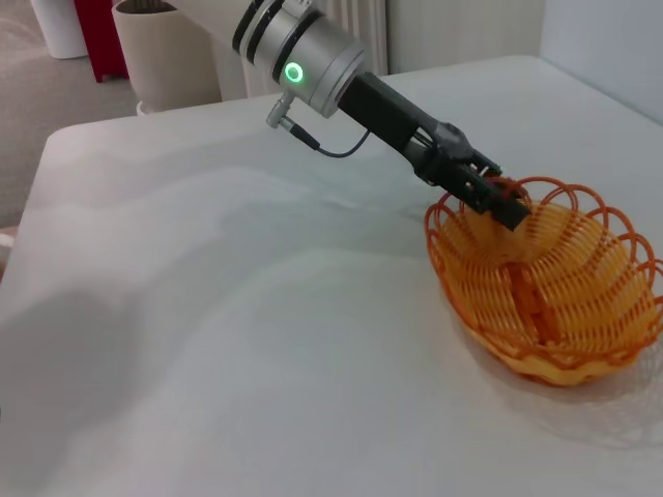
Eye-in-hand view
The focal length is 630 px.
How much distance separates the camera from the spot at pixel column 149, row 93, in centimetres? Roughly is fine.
216

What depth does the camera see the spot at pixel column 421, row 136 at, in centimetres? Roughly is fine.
41

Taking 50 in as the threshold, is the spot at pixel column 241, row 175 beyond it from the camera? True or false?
false

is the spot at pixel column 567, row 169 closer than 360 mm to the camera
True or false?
false

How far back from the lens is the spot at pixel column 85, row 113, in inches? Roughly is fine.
101

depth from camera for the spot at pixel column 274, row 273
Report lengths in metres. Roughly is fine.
0.45

